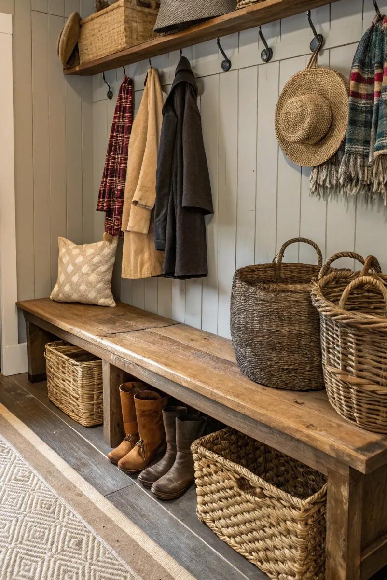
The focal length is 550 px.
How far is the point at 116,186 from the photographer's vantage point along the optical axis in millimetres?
2866

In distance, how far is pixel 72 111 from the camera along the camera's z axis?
329cm

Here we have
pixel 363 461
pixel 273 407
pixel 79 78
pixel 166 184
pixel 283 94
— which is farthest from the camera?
pixel 79 78

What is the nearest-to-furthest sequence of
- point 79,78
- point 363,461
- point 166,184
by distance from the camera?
point 363,461 < point 166,184 < point 79,78

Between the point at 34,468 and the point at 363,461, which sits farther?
the point at 34,468

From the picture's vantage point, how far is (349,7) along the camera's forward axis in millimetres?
1852

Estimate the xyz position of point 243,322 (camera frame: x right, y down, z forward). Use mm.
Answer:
(159, 103, 1752)

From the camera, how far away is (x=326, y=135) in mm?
1872

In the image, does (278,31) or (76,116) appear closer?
(278,31)

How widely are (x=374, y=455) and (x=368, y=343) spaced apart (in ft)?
0.87

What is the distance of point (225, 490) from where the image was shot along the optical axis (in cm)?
174

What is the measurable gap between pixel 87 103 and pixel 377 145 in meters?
2.22

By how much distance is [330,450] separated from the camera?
4.54 feet

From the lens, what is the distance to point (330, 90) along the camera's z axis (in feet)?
6.07

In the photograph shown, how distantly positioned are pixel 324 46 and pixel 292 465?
148cm

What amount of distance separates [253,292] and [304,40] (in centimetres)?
100

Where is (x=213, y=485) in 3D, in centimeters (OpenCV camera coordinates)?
(6, 63, 178)

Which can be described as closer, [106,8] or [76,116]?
[106,8]

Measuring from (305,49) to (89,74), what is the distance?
1.63 m

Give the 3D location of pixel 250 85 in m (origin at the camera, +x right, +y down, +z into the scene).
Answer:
(0.23, -0.85, 2.25)

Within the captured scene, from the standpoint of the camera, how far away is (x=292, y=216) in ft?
6.98

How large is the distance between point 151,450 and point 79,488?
316 millimetres

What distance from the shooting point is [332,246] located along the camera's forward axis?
78.7 inches
